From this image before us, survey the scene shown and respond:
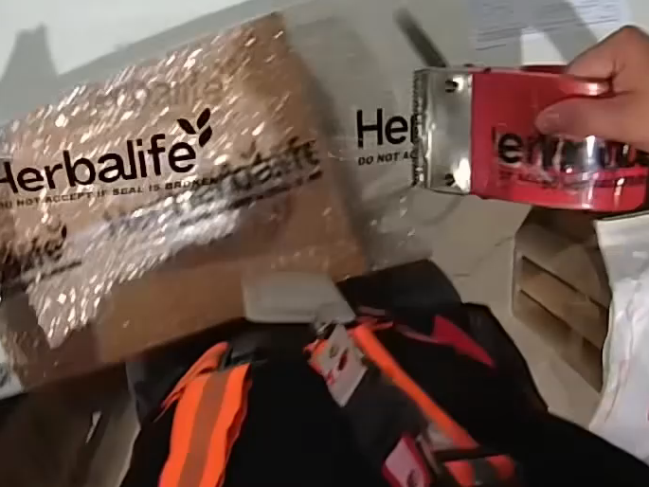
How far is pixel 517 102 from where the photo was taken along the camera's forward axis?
321mm

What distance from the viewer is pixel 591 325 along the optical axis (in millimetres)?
1037

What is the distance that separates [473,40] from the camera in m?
0.563

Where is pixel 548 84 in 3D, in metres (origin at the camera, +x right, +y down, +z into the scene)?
(0.131, -0.092, 0.313)

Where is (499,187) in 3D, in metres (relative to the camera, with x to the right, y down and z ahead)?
(0.107, -0.034, 0.344)

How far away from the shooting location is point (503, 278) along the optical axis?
1456mm

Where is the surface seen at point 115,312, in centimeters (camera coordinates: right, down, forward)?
(-17.2, 5.7, 45.7)

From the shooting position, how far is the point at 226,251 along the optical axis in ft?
1.487

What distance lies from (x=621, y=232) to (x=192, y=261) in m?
0.797

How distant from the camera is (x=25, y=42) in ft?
1.678

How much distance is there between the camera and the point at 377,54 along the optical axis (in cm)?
54.8

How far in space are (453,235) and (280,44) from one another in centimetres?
108.8

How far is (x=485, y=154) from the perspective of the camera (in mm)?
343

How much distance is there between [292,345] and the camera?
0.371 m
